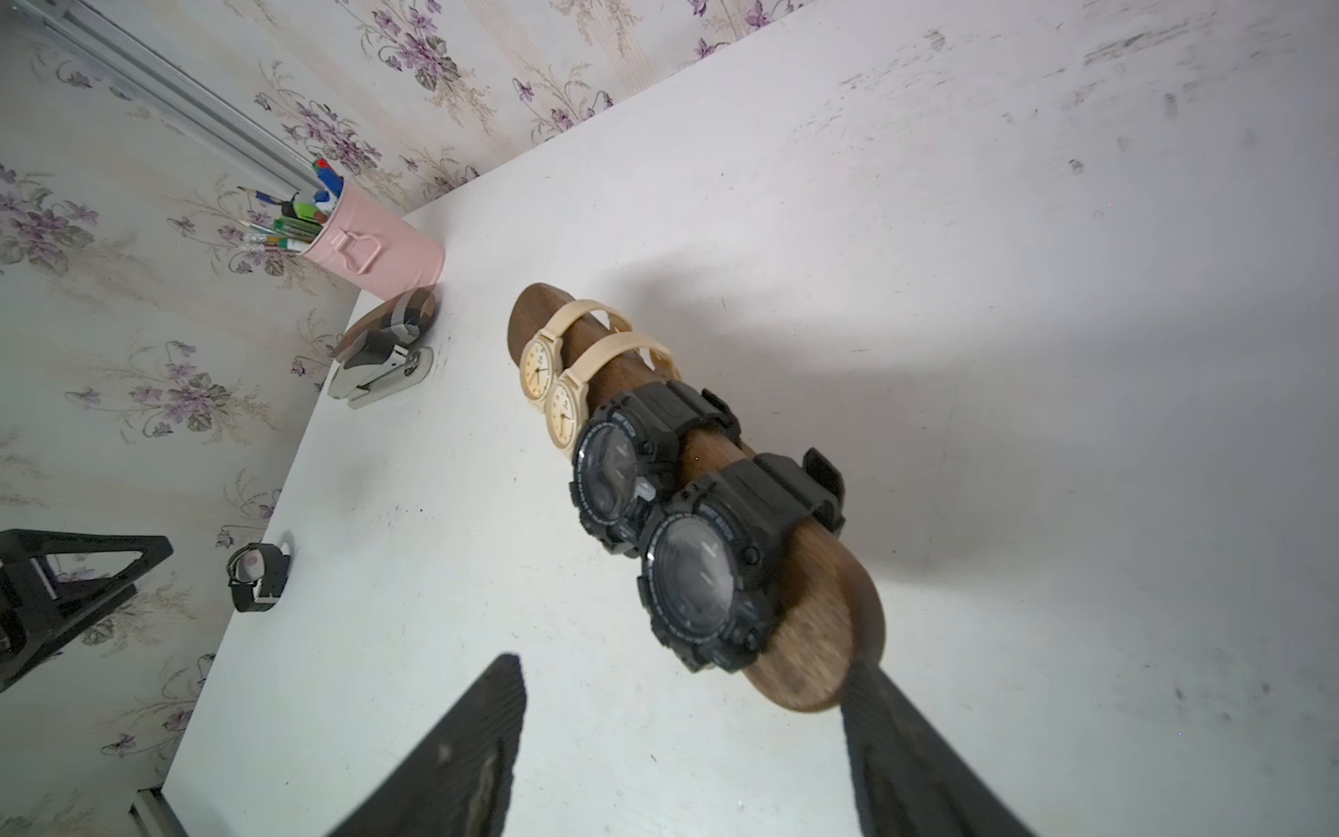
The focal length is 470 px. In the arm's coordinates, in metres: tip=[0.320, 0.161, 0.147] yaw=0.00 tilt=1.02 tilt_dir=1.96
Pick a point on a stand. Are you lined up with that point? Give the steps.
Stand: at (834, 637)
Spot straight below the gripper: (783, 674)
Offset right in the image ≈ 0.018 m
Offset up in the image ≈ 0.010 m
Image right, in the arm's axes = (cos(yaw), sin(yaw)) = (cos(0.00), sin(0.00)) = (1.000, 0.000)
Image up, in the arm's axes = (-sin(yaw), cos(yaw)) = (0.000, 1.000)
Move = offset right × image right + offset up × image up = 0.018 × (1.000, 0.000) + 0.010 × (0.000, 1.000) = (0.018, 0.010) m
Goal = tip + move = (0.320, 0.161) + (0.018, 0.010) = (0.338, 0.171) m
Length of the move = √(0.018² + 0.010²) = 0.021 m
Lined up (within 0.02 m)? 0.021 ≥ 0.02, so no
